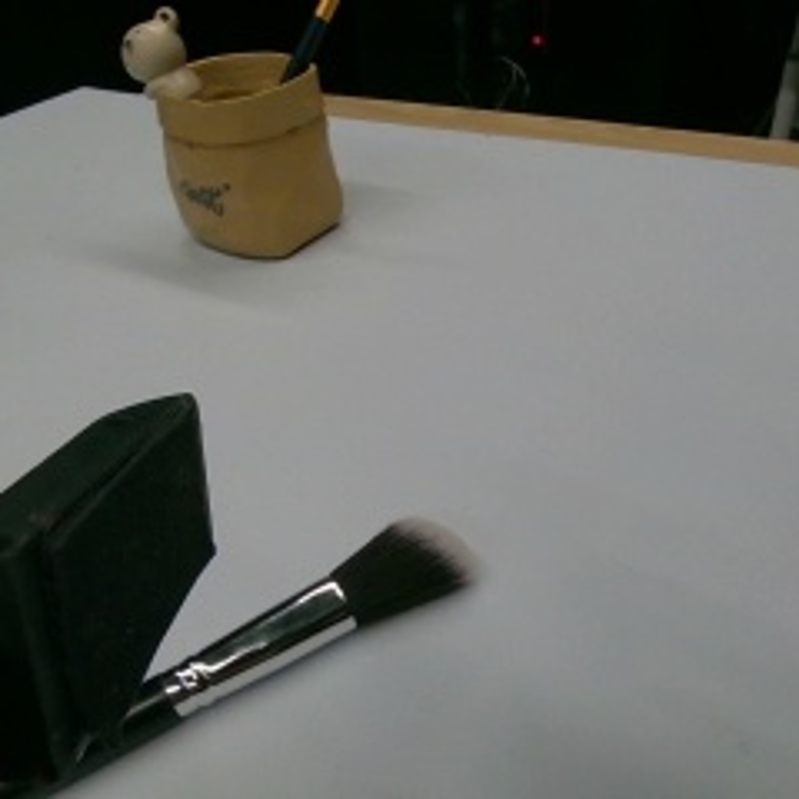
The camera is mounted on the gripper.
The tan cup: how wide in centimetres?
7.7 centimeters.
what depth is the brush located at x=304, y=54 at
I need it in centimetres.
32.6 centimeters.
